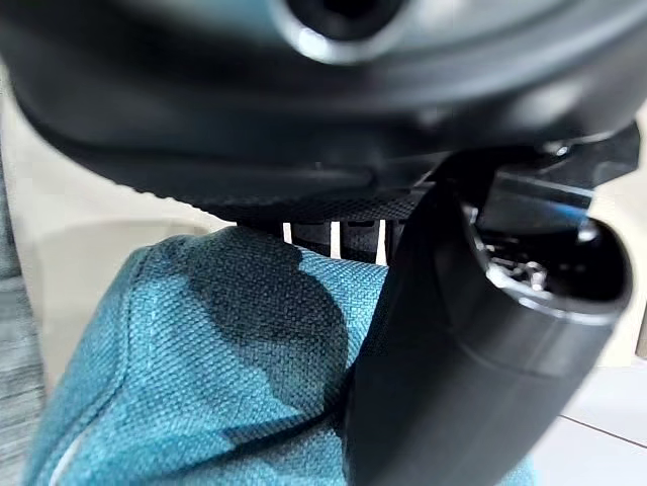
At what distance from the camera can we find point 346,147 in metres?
0.06

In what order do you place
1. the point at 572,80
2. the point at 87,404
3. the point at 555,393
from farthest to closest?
the point at 87,404 → the point at 555,393 → the point at 572,80

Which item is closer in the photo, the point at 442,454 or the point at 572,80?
the point at 572,80

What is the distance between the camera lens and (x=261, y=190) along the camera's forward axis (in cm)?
7.3

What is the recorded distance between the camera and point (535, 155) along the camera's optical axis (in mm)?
66

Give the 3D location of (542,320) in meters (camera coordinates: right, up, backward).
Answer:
(0.041, -0.013, -0.062)

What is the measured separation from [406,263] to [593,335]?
0.04m

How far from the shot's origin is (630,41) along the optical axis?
0.04m

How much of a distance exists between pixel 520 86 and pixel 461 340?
0.05 metres

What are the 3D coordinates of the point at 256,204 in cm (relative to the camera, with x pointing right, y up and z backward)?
(-2.3, 1.5, -8.8)

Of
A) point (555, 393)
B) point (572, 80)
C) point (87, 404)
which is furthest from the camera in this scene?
point (87, 404)

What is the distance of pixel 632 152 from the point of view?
0.07 m

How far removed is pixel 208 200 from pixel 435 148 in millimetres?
56

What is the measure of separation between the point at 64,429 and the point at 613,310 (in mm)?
154

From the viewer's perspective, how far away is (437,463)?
8.6 cm

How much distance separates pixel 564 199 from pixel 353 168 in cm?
4.7

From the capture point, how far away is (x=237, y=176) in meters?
0.07

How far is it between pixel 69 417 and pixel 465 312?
12.5 centimetres

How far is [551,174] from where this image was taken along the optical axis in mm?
66

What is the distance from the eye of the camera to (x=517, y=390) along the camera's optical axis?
0.07m

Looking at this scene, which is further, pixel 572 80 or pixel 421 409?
pixel 421 409

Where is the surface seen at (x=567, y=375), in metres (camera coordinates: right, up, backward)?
(0.052, -0.027, -0.069)
